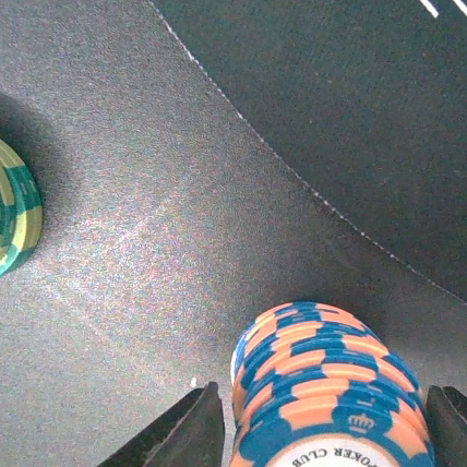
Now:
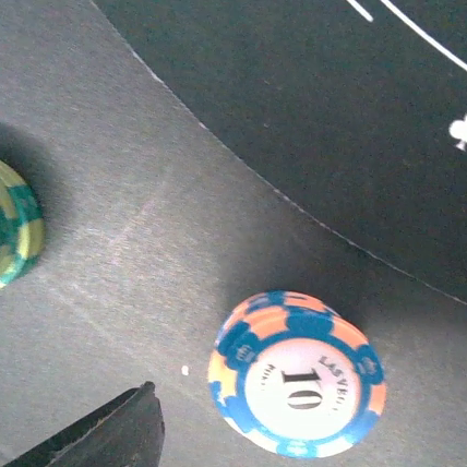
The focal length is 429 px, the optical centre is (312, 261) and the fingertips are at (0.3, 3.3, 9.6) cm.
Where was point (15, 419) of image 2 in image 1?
out of view
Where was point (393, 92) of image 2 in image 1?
[451, 97]
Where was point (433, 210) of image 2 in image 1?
out of view
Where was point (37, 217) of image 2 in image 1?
[37, 205]
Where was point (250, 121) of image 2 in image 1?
[294, 115]
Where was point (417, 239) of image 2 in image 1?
[461, 255]
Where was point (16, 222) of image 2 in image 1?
[14, 209]
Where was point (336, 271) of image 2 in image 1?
[371, 284]
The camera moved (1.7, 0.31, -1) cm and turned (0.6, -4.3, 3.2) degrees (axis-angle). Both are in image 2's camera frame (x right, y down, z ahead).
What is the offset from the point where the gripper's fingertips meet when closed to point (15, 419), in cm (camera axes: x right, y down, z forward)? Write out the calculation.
In image 1: out of view, so can't triangulate
Depth ≈ 13.9 cm
Right of the camera ≈ -9.8 cm
Down from the camera ≈ 5.2 cm
From the fingertips = (right, down, depth) - fingertips = (-9.8, 5.2, 13.9) - (0.3, 3.3, 9.6) = (-10.1, 1.9, 4.3) cm
Between the fingers? no
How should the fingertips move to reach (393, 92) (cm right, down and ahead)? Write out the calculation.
In image 1: (451, 97)
Lens distortion: small
Without the rotation = (451, 97) rotated by (-0.6, 4.3, -3.2) degrees = (477, 89)
Disparity in x = 477 - 393 = 84 px
Pixels from centre = 477 - 312 = 165 px
Depth = (focal length * move right - pixels from centre * move ahead) / disparity = (429 * 1.7 - 165 * (-1)) / 84 = (729.3 - (-165)) / 84 = 894.3 / 84 = 10.6 cm
Right of the camera = (x - centre x) * depth / focal length = (393 - 312) * 10.6 / 429 = 2.0 cm
Down from the camera = (y - centre y) * depth / focal length = (92 - 261) * 10.6 / 429 = -4.2 cm
From the fingertips = (right, down, depth) - fingertips = (2.0, -4.2, 10.6) - (0.3, 3.3, 9.6) = (1.7, -7.5, 1.0) cm
Between the fingers? no
